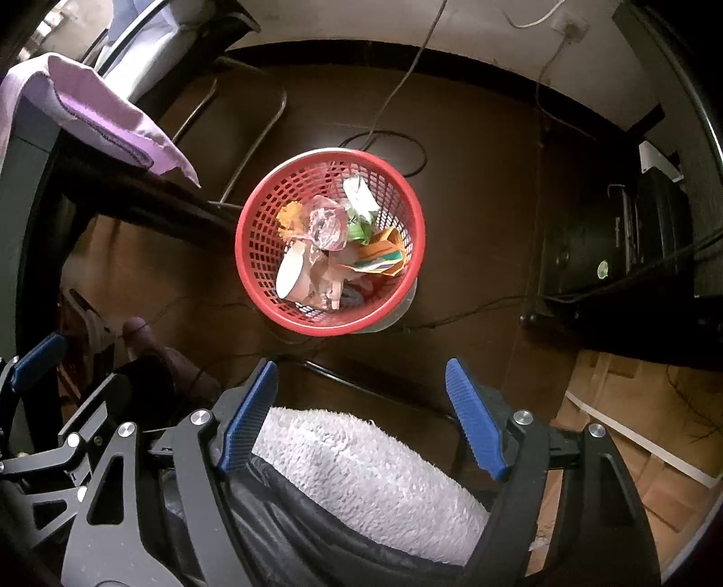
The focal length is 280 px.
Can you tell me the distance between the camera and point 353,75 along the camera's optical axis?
0.76m

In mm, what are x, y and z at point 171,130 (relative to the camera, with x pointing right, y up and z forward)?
(-812, 673, 829)

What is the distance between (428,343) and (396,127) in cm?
61.9

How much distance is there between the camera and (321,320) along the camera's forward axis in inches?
12.30

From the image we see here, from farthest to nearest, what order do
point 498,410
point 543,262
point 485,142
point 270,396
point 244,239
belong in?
point 485,142, point 543,262, point 244,239, point 270,396, point 498,410

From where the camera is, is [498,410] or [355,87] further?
[355,87]

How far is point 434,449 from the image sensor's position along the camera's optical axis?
0.64 meters

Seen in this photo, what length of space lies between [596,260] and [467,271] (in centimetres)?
33.2

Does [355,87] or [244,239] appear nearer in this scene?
[244,239]

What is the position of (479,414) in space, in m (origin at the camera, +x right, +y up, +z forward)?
(0.039, -0.042, 0.080)

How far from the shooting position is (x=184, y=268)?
76.0 cm

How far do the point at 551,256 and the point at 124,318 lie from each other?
143.2cm

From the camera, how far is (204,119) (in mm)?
809

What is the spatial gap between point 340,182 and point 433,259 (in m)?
0.40

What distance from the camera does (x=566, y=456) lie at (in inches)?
2.18

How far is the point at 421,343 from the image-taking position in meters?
0.67

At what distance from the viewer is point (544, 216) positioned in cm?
65.6

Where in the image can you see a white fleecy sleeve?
(362,470)
